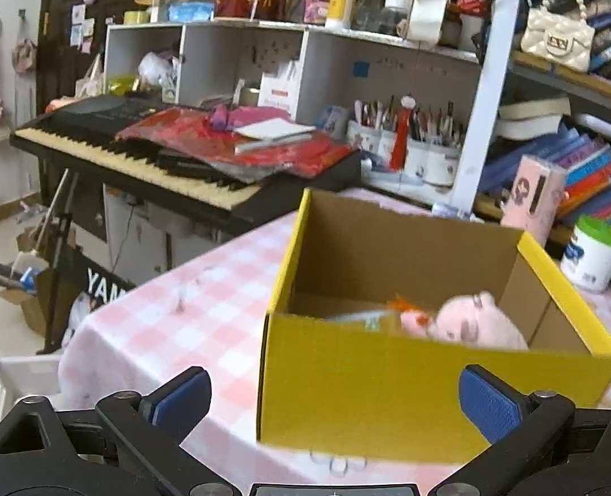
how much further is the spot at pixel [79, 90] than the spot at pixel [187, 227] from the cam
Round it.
by 18 in
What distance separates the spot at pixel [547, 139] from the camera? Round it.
It's about 26 in away.
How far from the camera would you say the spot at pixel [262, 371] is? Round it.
Approximately 9 in.
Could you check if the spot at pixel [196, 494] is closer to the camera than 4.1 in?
Yes
